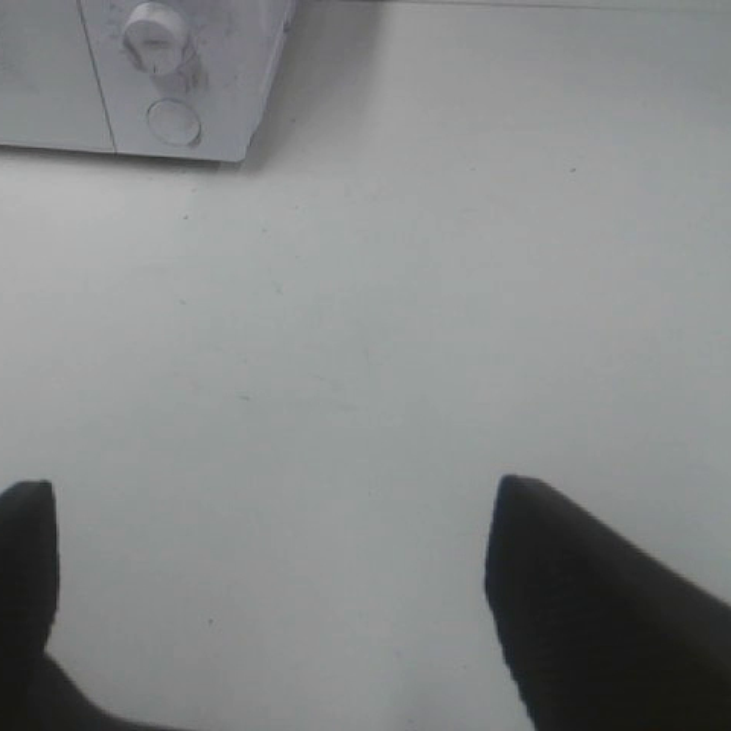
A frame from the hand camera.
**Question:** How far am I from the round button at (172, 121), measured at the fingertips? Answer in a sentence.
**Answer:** The distance separating the round button at (172, 121) from the fingertips is 41.9 centimetres.

